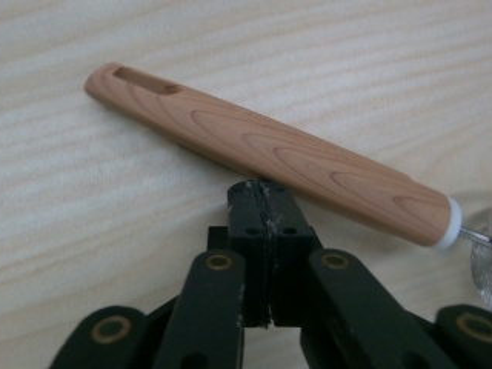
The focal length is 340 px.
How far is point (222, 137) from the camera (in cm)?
10.9
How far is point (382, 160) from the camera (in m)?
0.130
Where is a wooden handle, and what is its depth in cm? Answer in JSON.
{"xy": [257, 145], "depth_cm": 10.9}
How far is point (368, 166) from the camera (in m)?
0.112
